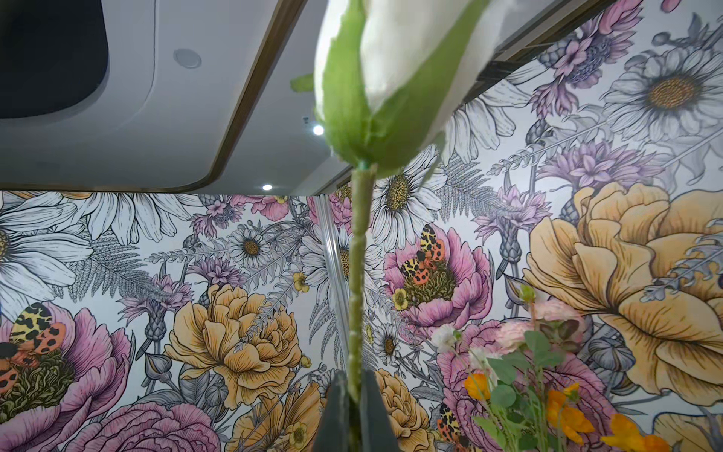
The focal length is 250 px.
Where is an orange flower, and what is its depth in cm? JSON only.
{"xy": [566, 418], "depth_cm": 39.8}
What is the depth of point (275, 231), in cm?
80.2
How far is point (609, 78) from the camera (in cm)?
38.7
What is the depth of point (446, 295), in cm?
62.1
